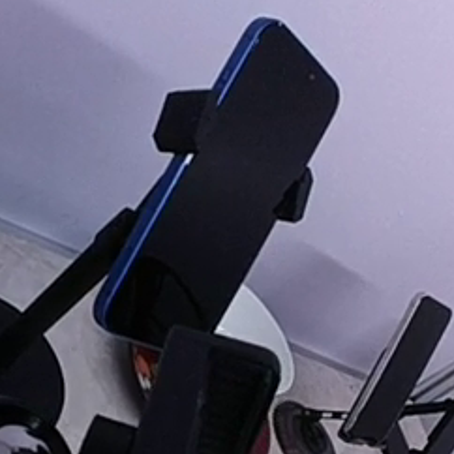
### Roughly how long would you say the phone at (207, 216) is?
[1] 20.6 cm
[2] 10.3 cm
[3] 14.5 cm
3

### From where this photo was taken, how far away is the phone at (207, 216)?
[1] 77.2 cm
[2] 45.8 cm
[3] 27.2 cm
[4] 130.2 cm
3

